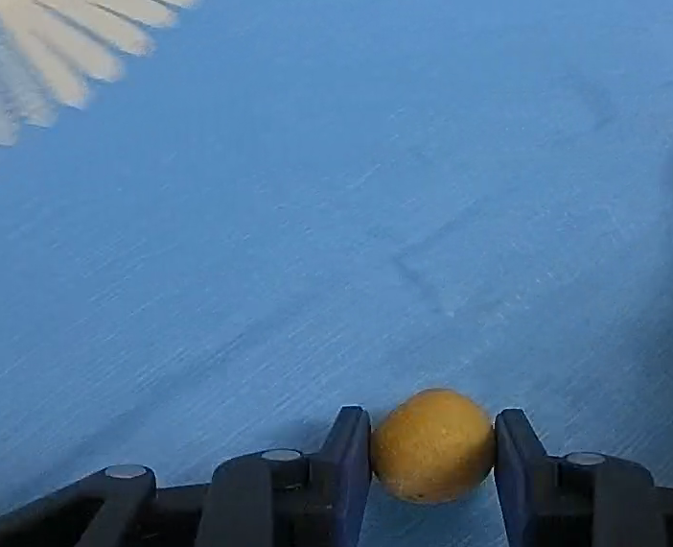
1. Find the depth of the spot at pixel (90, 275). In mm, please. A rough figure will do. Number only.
195
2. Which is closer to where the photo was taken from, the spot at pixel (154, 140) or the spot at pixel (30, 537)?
spot at pixel (30, 537)
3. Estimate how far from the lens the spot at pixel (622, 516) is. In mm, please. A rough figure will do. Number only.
82
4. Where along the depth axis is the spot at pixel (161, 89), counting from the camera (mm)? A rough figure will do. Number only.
228
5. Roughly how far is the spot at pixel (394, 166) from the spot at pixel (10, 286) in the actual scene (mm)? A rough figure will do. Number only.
120
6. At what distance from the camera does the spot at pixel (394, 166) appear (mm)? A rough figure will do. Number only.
213
